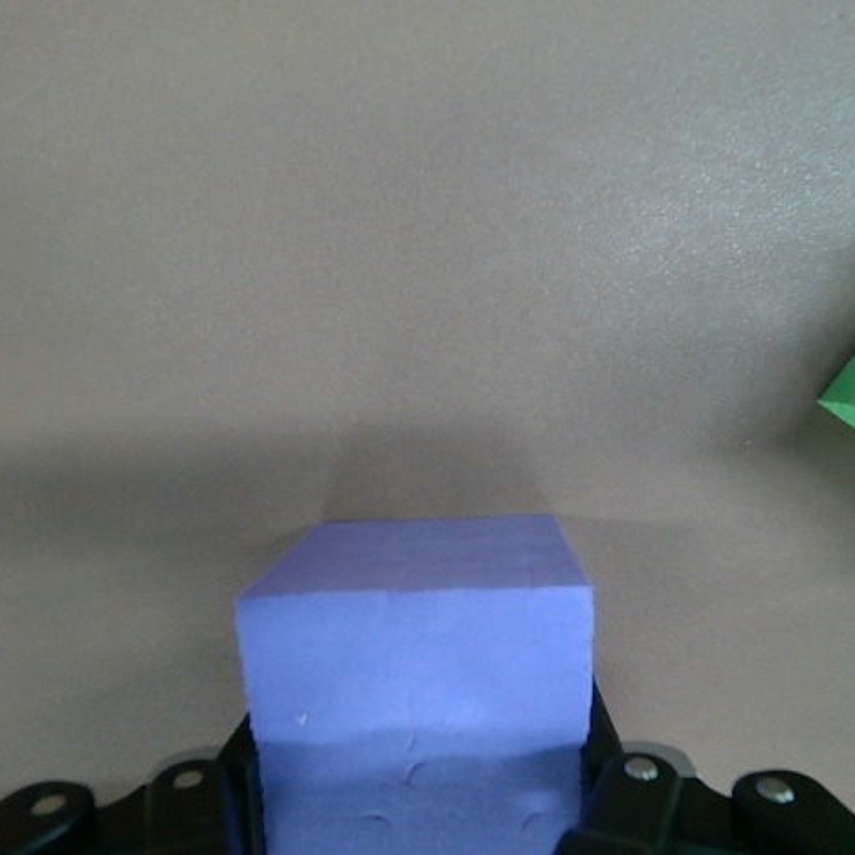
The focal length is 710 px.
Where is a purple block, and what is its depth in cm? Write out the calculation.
Location: (415, 650)
Edge pixels: (248, 698), (589, 698)
Span in pixels = 589 - 248 = 341 px
Physical span ≈ 5.7 cm
Distance from the camera = focal length · physical span / span in pixels = 710 · 5.7 / 341 = 11.9 cm
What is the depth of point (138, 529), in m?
0.180
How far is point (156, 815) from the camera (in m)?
0.103
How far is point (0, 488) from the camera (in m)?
0.179
